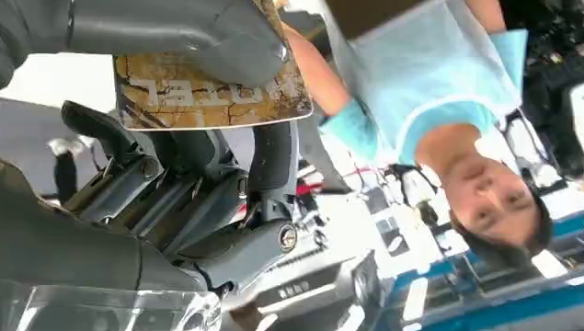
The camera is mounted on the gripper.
**Question:** Report the point-to-point distance between the surface at (476, 22) and the surface at (552, 88).
[1] 122.5 cm
[2] 73.0 cm
[3] 43.5 cm
**Answer:** [1]

**Question:** The surface at (394, 156) is how far from the surface at (428, 72)?
[1] 38.9 cm
[2] 19.7 cm
**Answer:** [2]

**Question:** How far into the scene is the surface at (471, 70), counting from the camera?
[1] 39.3 cm
[2] 164.1 cm
[3] 80.3 cm
**Answer:** [3]

**Question:** How far does the camera sit from the surface at (303, 265)?
[1] 747.9 cm
[2] 1091.8 cm
**Answer:** [1]

